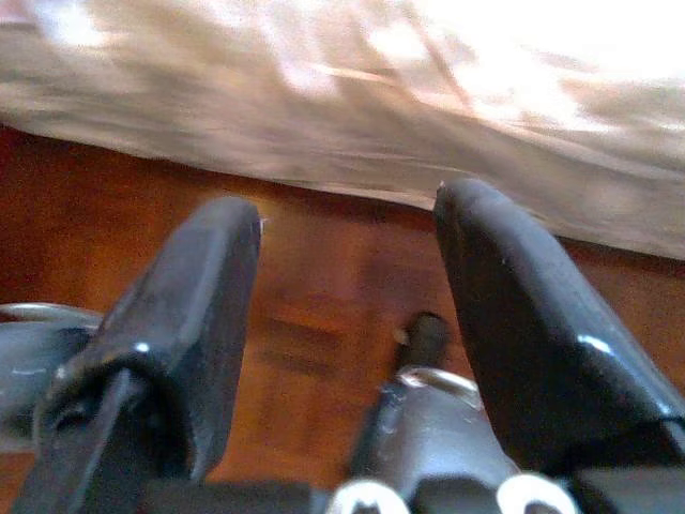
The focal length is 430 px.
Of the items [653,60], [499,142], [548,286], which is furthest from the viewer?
[499,142]

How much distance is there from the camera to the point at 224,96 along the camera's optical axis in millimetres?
320

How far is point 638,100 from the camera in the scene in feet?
0.835

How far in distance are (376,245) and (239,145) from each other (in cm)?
32.2

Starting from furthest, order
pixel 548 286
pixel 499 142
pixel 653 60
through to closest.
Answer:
pixel 499 142, pixel 653 60, pixel 548 286

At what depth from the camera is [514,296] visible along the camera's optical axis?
0.065m

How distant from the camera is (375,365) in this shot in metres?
0.675

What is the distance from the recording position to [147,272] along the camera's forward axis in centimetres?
6.5

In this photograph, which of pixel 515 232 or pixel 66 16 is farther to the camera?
pixel 66 16

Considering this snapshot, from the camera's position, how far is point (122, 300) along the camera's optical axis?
0.202 ft

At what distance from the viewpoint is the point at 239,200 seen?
89 mm

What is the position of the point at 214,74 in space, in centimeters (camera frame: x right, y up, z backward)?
(-8.8, 12.8, -30.2)

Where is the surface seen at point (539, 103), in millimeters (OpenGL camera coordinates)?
(129, 96, -267)

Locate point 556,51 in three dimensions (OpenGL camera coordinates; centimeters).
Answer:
(13.0, 12.0, -24.9)

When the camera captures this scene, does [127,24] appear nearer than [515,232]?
No

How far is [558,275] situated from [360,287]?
61.7 cm

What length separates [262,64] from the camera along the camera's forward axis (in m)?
0.288

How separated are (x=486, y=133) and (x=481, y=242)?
24.8 centimetres

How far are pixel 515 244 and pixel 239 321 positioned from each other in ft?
0.159

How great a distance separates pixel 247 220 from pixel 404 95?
0.227 m

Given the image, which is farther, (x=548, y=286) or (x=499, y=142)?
(x=499, y=142)

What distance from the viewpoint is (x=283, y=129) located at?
0.348 metres
